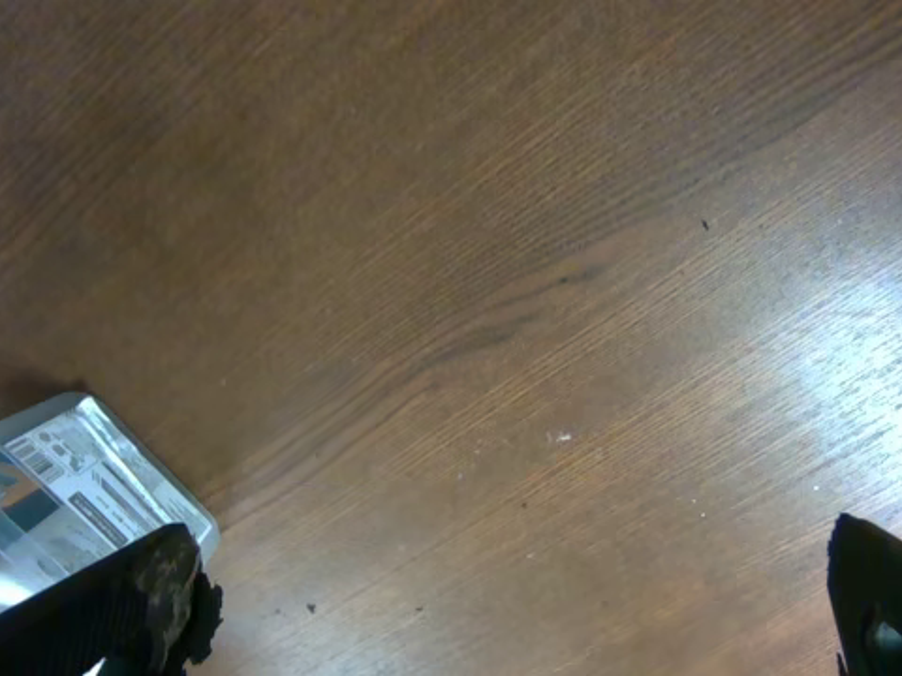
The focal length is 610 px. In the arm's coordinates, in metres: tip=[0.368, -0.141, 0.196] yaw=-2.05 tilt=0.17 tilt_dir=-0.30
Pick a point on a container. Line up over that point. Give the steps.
Container: at (51, 481)
Spot straight below the gripper: (506, 299)
Gap right in the picture ≈ -0.192 m
Gap up in the picture ≈ -0.067 m
Picture right, in the arm's axes = (cos(yaw), sin(yaw)) = (cos(-2.05), sin(-2.05)) = (-0.461, -0.887)
Picture up, in the arm's axes = (-sin(yaw), cos(yaw)) = (0.887, -0.461)
Move = gap right × picture right + gap up × picture up = -0.192 × (-0.461, -0.887) + (-0.067) × (0.887, -0.461) = (0.029, 0.201) m
Goal = tip + move = (0.368, -0.141) + (0.029, 0.201) = (0.397, 0.060) m
Distance to move = √(0.029² + 0.201²) = 0.203 m
Lined up before moving (within 0.02 m)? 0.203 ≥ 0.02, so no
